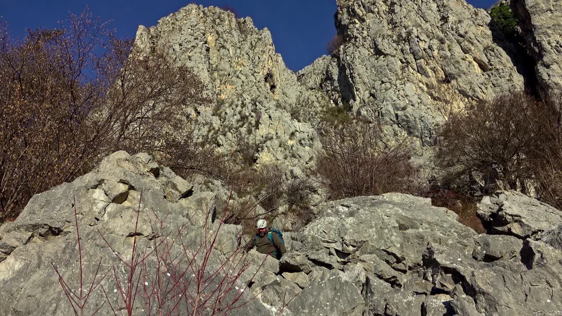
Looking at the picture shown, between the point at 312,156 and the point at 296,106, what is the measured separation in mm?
9858

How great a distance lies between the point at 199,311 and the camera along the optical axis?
12.4ft

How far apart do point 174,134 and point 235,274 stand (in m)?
9.72

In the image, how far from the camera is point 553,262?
4.26 metres

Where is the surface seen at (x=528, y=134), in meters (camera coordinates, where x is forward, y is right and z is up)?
(15.02, 10.75, 1.04)

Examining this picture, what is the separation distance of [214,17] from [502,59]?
23980 millimetres

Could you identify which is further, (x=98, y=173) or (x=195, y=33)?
(x=195, y=33)

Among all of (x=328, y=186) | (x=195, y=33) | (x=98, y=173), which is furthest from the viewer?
(x=195, y=33)

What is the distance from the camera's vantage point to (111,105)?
10.5 metres

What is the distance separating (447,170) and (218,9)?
24.2m

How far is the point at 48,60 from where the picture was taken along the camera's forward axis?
955 cm

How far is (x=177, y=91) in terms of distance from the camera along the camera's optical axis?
13039 millimetres

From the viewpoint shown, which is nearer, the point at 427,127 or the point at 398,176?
the point at 398,176

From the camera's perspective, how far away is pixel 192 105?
50.3ft

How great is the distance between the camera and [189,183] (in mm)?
6262

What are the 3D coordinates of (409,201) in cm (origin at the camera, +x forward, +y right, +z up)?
(805, 300, -102)

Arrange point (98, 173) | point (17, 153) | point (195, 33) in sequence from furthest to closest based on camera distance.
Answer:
point (195, 33) → point (17, 153) → point (98, 173)

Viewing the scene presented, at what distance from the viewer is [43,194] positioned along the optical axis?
209 inches

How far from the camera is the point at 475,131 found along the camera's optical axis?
1705cm

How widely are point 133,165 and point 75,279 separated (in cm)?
222

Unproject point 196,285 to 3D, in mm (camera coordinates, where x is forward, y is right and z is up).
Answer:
(4305, -1059, -1595)

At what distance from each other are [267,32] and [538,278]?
31093 millimetres

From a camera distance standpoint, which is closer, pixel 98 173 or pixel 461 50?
pixel 98 173
